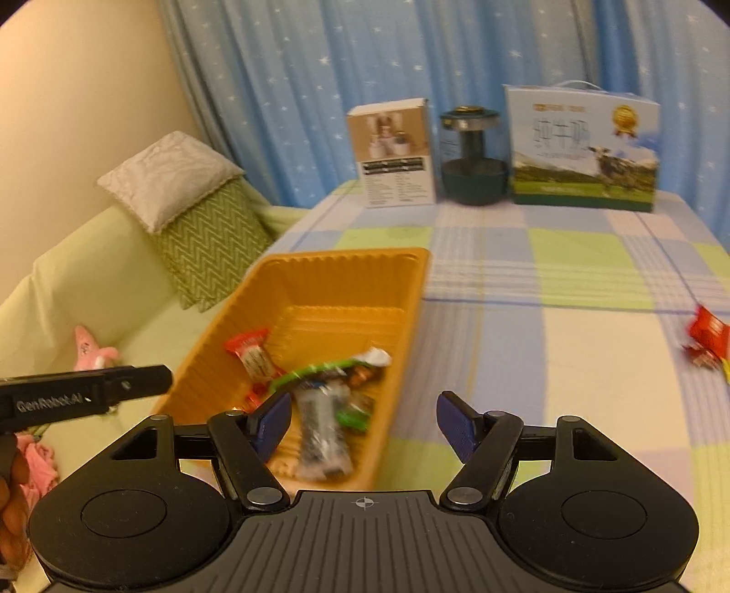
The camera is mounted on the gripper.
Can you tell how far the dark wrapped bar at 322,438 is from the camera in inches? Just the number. 10.2
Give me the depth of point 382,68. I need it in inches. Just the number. 29.8
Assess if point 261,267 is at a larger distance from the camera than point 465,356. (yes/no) yes
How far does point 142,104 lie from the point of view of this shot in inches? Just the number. 41.4
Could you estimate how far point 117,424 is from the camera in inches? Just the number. 31.4
